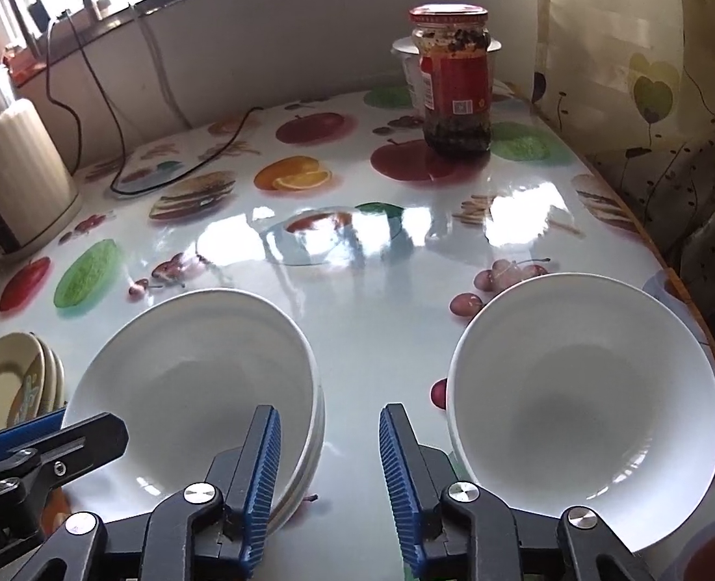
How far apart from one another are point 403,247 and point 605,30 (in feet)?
1.163

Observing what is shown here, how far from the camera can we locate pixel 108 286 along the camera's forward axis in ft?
0.968

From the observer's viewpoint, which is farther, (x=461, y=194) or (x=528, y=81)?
(x=528, y=81)

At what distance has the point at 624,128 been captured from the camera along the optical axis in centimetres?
35.2

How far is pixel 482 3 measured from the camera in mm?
425

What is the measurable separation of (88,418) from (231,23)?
0.535 meters

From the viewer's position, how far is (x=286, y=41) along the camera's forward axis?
47.0 cm

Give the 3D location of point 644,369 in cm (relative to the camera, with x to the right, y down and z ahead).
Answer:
(11.9, 3.0, 13.2)

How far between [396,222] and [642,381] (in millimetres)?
199

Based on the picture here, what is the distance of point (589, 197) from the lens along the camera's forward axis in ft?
0.908

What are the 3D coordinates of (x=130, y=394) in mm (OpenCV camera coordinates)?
(-98, 44, 150)

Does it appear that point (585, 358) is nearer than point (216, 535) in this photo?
No

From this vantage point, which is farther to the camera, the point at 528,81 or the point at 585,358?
the point at 528,81

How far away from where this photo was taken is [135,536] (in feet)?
0.200

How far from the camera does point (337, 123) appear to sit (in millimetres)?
436

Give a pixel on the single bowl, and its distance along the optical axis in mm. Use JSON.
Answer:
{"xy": [580, 404], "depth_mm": 150}

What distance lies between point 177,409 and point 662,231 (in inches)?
19.21

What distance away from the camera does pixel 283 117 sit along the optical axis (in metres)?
0.481
